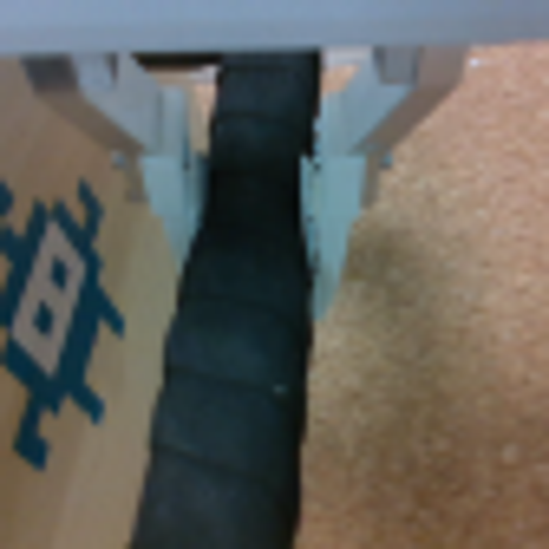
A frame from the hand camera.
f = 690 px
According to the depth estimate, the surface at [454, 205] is 34.6 centimetres from the camera.
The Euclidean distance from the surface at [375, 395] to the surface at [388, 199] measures 11.2 centimetres.
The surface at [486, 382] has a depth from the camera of 29.0 centimetres.
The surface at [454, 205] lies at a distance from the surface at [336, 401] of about 12.0 centimetres.
